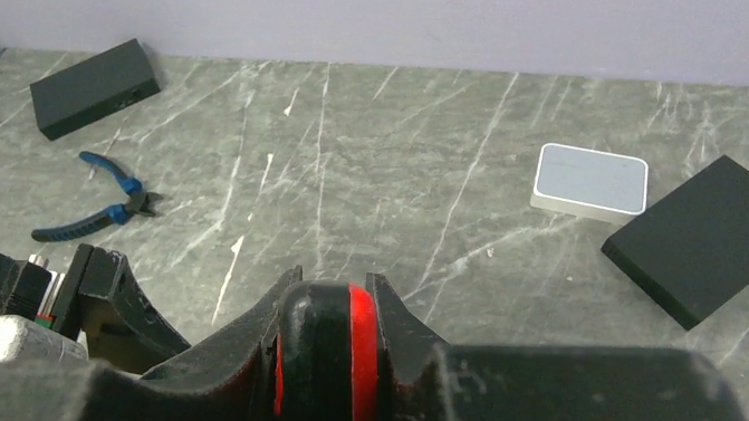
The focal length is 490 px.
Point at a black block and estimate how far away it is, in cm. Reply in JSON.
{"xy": [711, 236], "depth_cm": 43.3}
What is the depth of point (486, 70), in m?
0.605
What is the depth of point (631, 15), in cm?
51.0
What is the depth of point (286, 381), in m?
0.089
